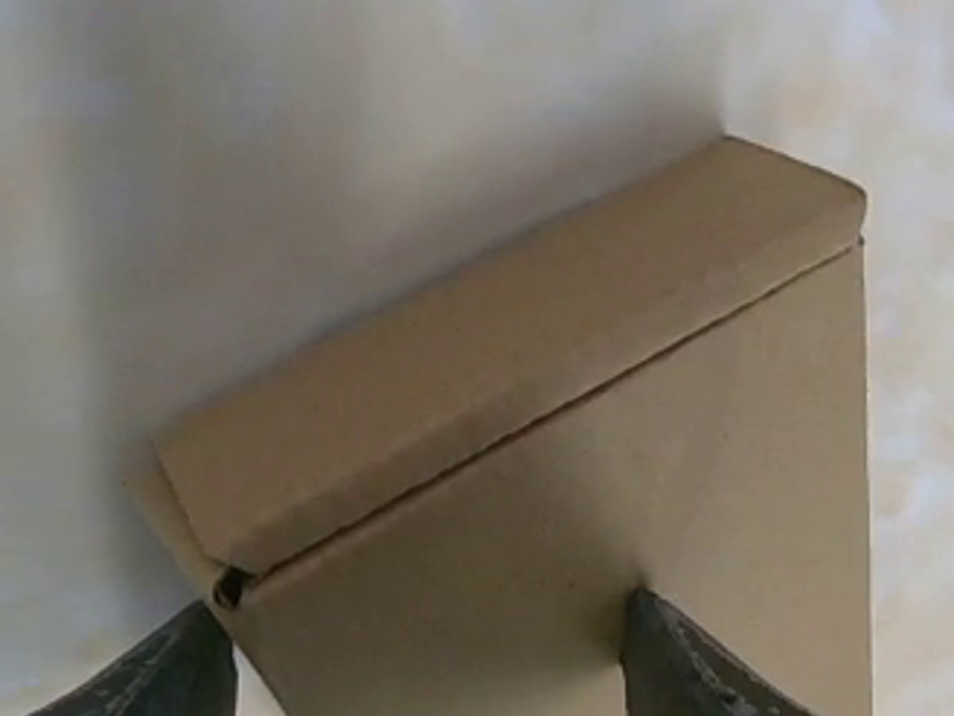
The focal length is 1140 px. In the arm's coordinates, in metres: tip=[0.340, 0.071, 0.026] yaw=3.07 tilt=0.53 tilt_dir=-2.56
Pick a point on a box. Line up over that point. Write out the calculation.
Box: pixel (423, 513)
Going straight down, the gripper lands at: (430, 618)
Gap right in the image: about -0.006 m
Gap up in the image: about 0.026 m
Image right, in the arm's axes = (cos(yaw), sin(yaw)) = (cos(3.07), sin(3.07)) = (-0.997, 0.072)
Image up, in the arm's axes = (-sin(yaw), cos(yaw)) = (-0.072, -0.997)
Move = gap right * image right + gap up * image up = -0.006 * (-0.997, 0.072) + 0.026 * (-0.072, -0.997) = (0.004, -0.026) m
Goal = tip + move = (0.340, 0.071) + (0.004, -0.026) = (0.344, 0.045) m
Length of the move = sqrt(0.004^2 + (-0.026)^2) = 0.026 m
Lined up already (within 0.02 m)? 0.026 >= 0.02, so no
